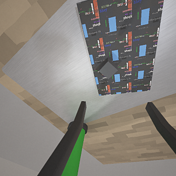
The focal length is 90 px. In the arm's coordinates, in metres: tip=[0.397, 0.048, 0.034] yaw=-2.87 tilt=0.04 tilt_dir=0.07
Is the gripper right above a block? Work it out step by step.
Block: pixel (108, 68)
Going straight down, the gripper lands at: (111, 68)
Offset right in the image: about -0.006 m
Offset up in the image: about 0.001 m
Image right, in the arm's axes = (cos(yaw), sin(yaw)) = (cos(-2.87), sin(-2.87)) = (-0.963, -0.268)
Image up, in the arm's axes = (-sin(yaw), cos(yaw)) = (0.268, -0.963)
Move = offset right * image right + offset up * image up = -0.006 * (-0.963, -0.268) + 0.001 * (0.268, -0.963) = (0.006, 0.001) m
Target = tip + move = (0.397, 0.048) + (0.006, 0.001) = (0.403, 0.049) m
Length of the move = sqrt(0.006^2 + 0.001^2) = 0.006 m
Lined up (within 0.02 m)? 0.006 < 0.02, so yes
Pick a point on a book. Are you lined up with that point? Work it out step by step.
Book: pixel (122, 40)
Going straight down, the gripper lands at: (111, 68)
Offset right in the image: about 0.021 m
Offset up in the image: about 0.051 m
Image right, in the arm's axes = (cos(yaw), sin(yaw)) = (cos(-2.87), sin(-2.87)) = (-0.963, -0.268)
Image up, in the arm's axes = (-sin(yaw), cos(yaw)) = (0.268, -0.963)
Move = offset right * image right + offset up * image up = 0.021 * (-0.963, -0.268) + 0.051 * (0.268, -0.963) = (-0.007, -0.055) m
Target = tip + move = (0.397, 0.048) + (-0.007, -0.055) = (0.390, -0.007) m
Length of the move = sqrt((-0.007)^2 + (-0.055)^2) = 0.055 m
Lined up (within 0.02 m)? 0.055 >= 0.02, so no
